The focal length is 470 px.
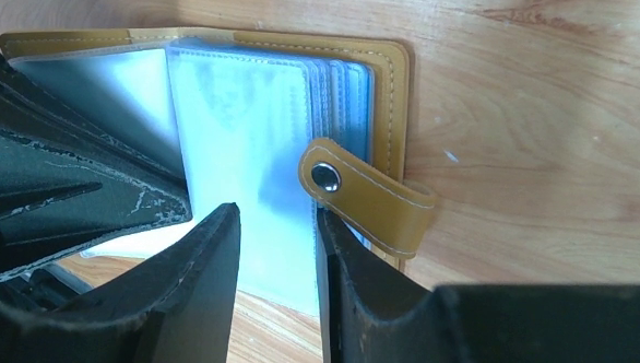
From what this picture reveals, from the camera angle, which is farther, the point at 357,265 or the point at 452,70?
the point at 452,70

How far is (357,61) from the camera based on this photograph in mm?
132

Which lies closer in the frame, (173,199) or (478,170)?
(478,170)

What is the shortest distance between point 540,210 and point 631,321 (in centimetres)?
9.9

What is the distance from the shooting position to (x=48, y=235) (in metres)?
0.165

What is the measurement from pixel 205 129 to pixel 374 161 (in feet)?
0.189

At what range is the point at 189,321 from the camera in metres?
0.084

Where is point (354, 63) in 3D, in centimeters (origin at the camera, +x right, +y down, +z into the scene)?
(0.9, -3.3, 12.9)

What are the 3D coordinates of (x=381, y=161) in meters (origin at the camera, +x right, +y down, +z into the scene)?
(0.018, -0.006, 0.140)

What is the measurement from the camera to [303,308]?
173 mm

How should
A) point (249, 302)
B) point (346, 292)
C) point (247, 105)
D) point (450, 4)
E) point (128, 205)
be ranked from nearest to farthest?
1. point (346, 292)
2. point (450, 4)
3. point (247, 105)
4. point (128, 205)
5. point (249, 302)

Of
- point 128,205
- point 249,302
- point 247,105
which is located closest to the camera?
point 247,105

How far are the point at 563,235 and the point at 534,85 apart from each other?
1.61 inches

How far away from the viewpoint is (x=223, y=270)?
0.121 metres

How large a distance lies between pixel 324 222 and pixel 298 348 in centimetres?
10.2

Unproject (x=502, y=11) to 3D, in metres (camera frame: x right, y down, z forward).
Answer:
(0.043, -0.040, 0.109)

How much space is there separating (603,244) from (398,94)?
2.53 inches

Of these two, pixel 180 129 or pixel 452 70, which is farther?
pixel 180 129

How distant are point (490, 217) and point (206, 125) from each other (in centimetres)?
9.2

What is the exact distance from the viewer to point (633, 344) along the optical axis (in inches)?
1.31

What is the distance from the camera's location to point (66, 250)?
0.164 metres

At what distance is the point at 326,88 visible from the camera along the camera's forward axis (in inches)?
5.22

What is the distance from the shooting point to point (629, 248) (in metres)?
0.119
